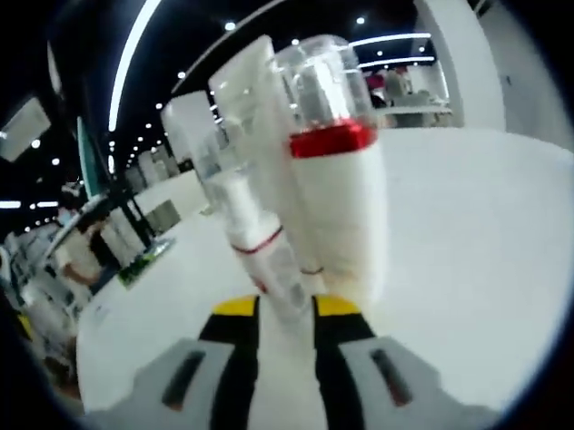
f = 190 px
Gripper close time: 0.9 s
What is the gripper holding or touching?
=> It appears to be gripping a slim white bottle with a clear cap and a thin red band.
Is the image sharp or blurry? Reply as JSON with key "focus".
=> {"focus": "blurry"}
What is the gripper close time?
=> The gripper close time is 0.9 s.
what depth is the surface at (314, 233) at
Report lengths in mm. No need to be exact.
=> 102 millimeters.
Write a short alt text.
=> A fisheye view of a gripper with yellow-tipped fingers at white bottles with clear caps on a white table.
